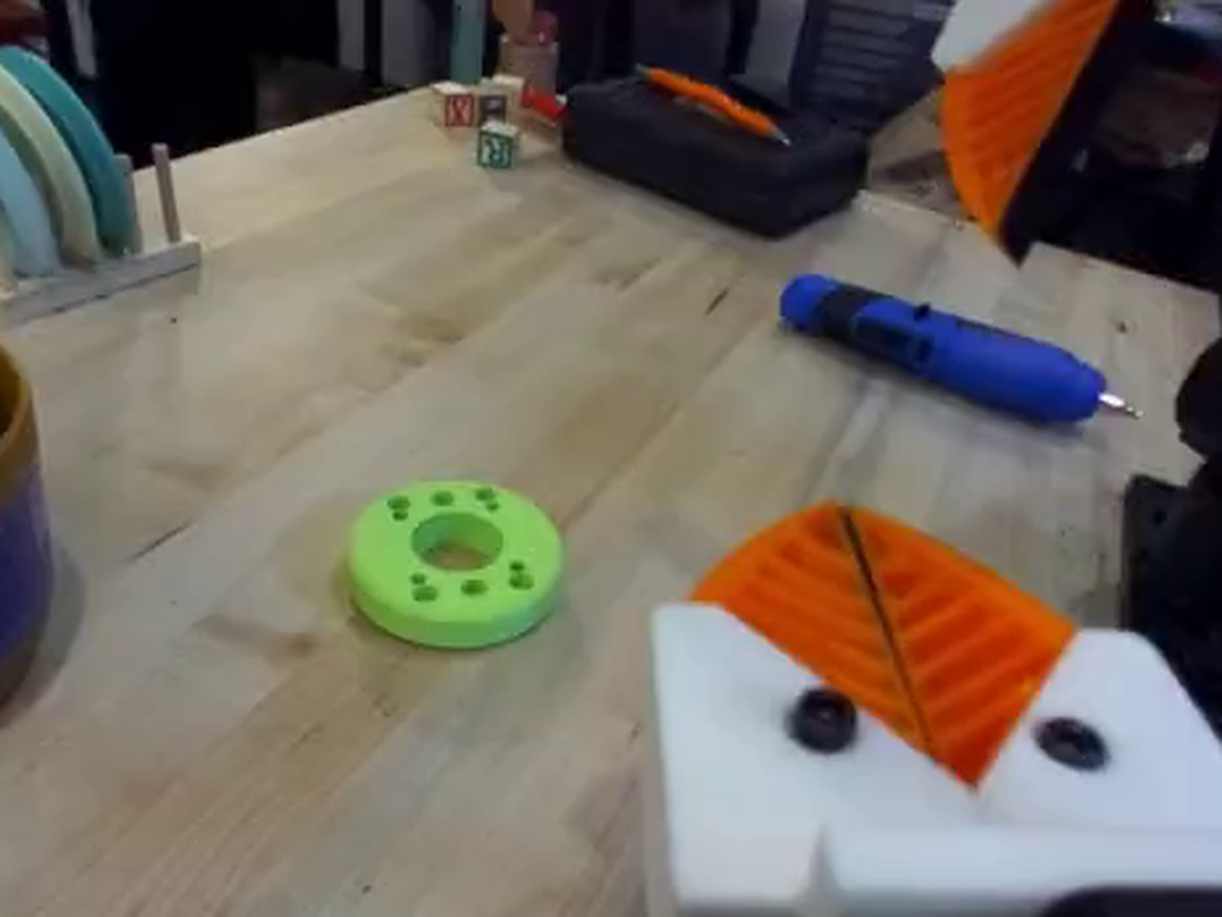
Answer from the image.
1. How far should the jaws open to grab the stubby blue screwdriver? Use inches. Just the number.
1.8
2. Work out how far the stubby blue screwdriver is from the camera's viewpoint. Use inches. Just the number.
23.5
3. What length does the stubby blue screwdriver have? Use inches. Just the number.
9.2
